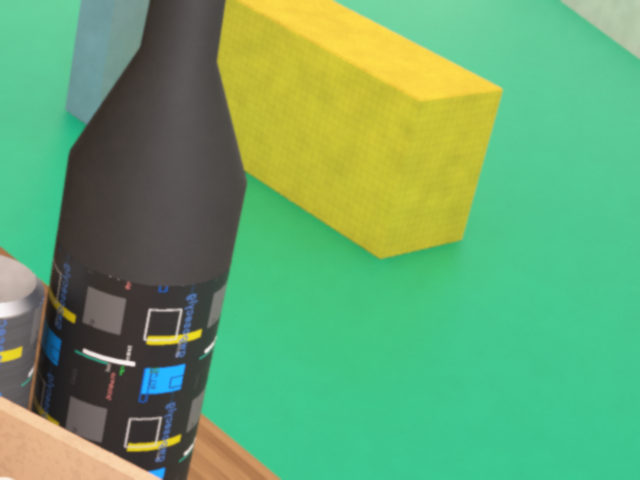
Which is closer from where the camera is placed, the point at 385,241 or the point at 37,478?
the point at 37,478

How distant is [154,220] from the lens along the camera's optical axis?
60.9 cm

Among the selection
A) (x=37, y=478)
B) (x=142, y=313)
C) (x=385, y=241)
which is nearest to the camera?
(x=37, y=478)

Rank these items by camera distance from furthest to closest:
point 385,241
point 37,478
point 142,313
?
point 385,241 > point 142,313 > point 37,478

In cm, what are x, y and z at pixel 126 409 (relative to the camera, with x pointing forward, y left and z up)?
(64.7, 8.3, -7.2)

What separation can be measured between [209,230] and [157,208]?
0.086 ft

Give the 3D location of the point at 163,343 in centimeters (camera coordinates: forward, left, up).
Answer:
(63.7, 6.6, -4.3)

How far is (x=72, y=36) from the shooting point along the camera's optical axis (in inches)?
151.01

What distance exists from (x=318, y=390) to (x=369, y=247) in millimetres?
577

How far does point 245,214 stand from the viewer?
3.088 meters

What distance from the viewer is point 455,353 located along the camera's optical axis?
2.738 meters

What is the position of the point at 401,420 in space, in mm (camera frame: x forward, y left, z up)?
(2491, -134, -297)

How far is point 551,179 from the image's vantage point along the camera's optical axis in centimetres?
362.7

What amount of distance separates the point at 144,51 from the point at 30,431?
0.517 feet

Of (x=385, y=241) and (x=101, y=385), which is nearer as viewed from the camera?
(x=101, y=385)

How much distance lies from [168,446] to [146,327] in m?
0.066

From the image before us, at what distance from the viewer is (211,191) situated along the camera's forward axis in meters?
0.616

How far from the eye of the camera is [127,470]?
0.554m

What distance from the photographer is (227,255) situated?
25.29 inches

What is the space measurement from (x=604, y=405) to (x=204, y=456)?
6.504 ft

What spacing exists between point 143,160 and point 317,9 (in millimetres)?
2704

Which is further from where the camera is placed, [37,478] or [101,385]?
[101,385]

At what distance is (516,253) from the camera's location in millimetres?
3193
